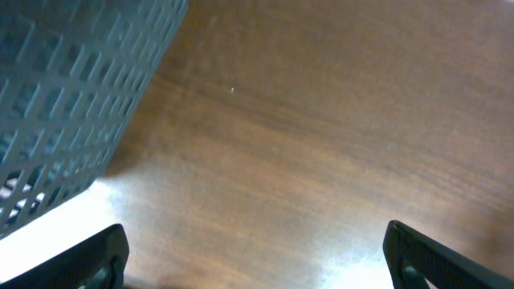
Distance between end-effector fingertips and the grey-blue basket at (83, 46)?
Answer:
20.1 cm in a straight line.
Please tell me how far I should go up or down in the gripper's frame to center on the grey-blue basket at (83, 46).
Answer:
It's 5.3 cm up.
